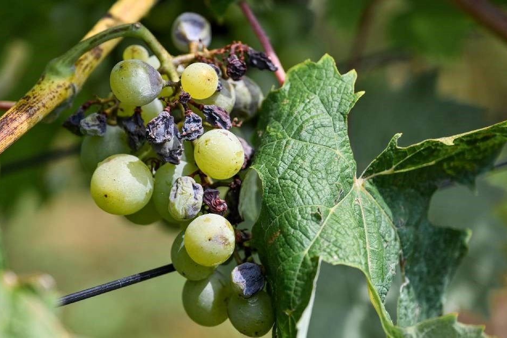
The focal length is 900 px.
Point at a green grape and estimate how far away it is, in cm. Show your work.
Location: (121, 184)
Edge pixels: (91, 193), (151, 176)
Span in the image = sqrt((151 - 91)^2 + (193 - 176)^2) = 62 px
True span ≈ 1.4 cm
Depth = focal length * true span / span in the image = 900 * 1.4 / 62 = 20.3 cm
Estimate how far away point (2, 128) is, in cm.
20.6
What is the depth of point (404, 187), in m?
0.23
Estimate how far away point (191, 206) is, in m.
0.21
